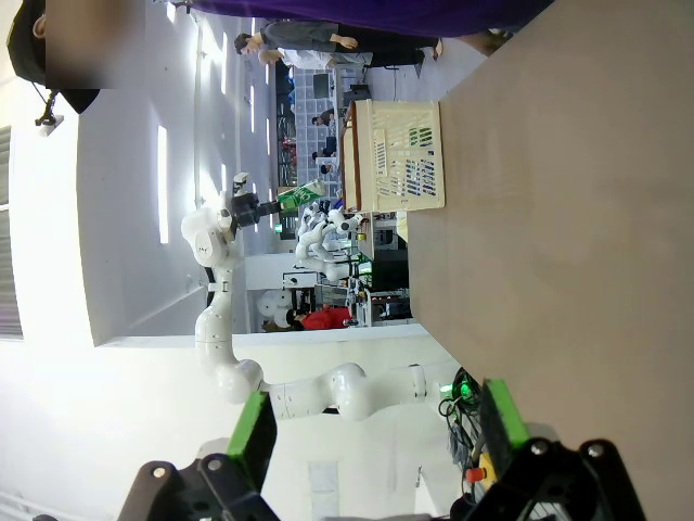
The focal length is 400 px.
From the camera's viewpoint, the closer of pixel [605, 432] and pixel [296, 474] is pixel [605, 432].
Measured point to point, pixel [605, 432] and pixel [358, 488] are 1.40 meters apart.
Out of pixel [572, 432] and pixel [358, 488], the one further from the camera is pixel [358, 488].
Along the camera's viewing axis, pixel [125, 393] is 1.54 meters out.
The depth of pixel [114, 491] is 1.54 meters.
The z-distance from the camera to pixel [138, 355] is 1.55 meters.
